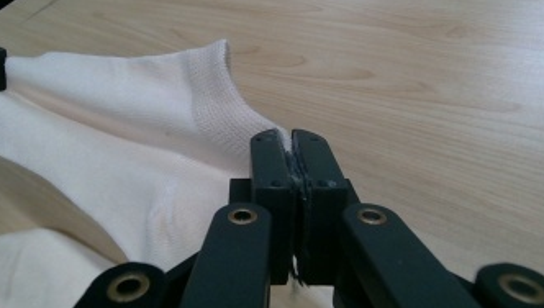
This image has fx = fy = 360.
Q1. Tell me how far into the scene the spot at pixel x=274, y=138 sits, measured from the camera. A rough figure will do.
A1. approximately 11 cm

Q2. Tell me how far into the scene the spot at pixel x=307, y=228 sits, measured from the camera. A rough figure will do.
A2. approximately 8 cm

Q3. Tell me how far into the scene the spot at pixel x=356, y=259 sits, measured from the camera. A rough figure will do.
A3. approximately 7 cm

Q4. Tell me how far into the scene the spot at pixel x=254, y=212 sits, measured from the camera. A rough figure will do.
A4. approximately 7 cm

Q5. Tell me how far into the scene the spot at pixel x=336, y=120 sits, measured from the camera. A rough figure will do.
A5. approximately 22 cm

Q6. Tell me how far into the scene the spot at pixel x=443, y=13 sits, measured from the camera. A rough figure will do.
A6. approximately 26 cm

